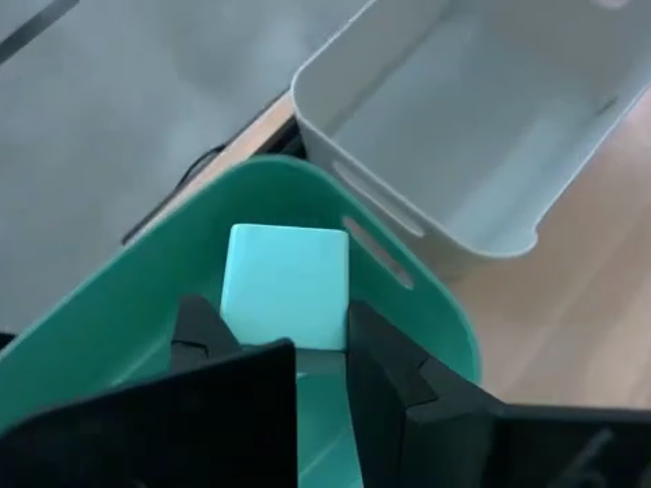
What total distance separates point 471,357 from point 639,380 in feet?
0.450

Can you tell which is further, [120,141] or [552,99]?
[120,141]

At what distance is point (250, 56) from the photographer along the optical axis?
139.8 centimetres

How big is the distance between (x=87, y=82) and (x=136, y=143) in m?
0.293

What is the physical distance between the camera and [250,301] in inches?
3.85

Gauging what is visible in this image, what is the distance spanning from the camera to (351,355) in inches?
3.68

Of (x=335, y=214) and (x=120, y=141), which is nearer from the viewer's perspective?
(x=335, y=214)

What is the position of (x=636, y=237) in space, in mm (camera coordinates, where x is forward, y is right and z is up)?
(276, 188, 4)

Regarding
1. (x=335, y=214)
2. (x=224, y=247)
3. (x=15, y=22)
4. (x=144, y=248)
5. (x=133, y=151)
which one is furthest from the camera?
(x=15, y=22)

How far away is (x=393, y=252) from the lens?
195 millimetres

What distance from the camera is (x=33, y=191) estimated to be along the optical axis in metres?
1.250

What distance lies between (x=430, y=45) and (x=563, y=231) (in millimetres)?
155

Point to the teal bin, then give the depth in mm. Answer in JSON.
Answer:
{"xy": [67, 354], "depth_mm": 204}

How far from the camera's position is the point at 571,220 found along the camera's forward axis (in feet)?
0.915

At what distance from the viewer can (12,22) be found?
143.2 centimetres

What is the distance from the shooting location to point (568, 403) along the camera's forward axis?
9.65 inches

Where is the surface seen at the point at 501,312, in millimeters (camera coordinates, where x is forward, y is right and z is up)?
(260, 102, -40)

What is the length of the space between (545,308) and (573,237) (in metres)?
0.049

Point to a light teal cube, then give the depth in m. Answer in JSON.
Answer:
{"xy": [286, 288], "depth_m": 0.100}
